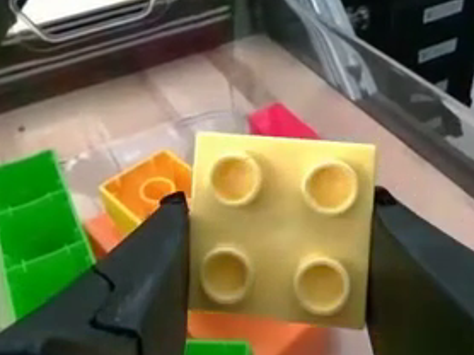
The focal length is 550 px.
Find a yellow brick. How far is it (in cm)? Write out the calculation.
Pixel: (282, 232)
Edge pixels: (273, 317), (286, 137)
Size in the image = sqrt((286 - 273)^2 + (317 - 137)^2) = 180 px
Actual size ≈ 3.2 cm
Depth = focal length * actual size / size in the image = 550 * 3.2 / 180 = 9.8 cm
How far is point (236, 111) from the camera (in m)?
0.34
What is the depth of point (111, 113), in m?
0.34
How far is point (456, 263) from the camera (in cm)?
7.5
